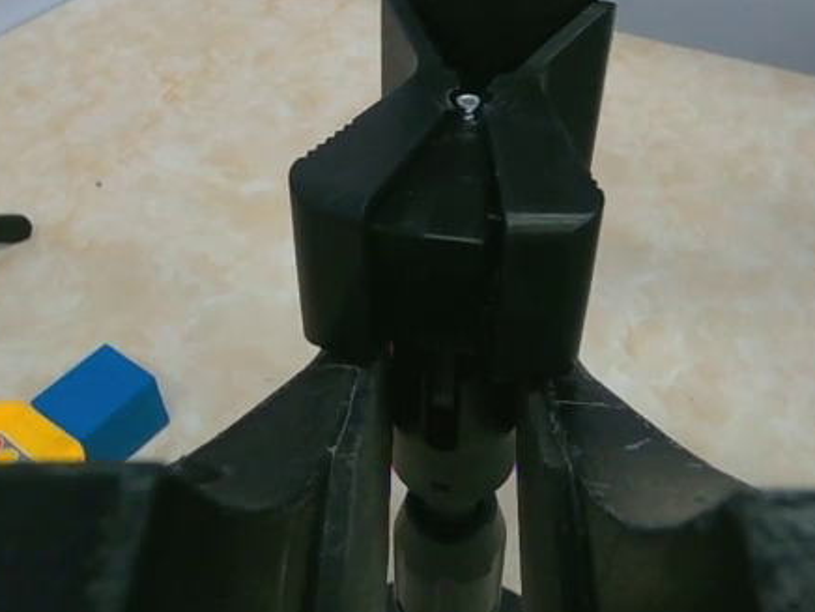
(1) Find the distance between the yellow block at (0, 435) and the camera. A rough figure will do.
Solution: The yellow block at (0, 435) sits 31 centimetres from the camera.
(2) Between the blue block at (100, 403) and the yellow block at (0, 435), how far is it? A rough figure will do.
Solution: In the real scene, the yellow block at (0, 435) and the blue block at (100, 403) are separated by 4 centimetres, point to point.
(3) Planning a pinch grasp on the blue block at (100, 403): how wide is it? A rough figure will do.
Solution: The blue block at (100, 403) has a width of 4 centimetres.
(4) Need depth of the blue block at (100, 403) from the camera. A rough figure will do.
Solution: The distance from the camera to the blue block at (100, 403) is 32 centimetres.
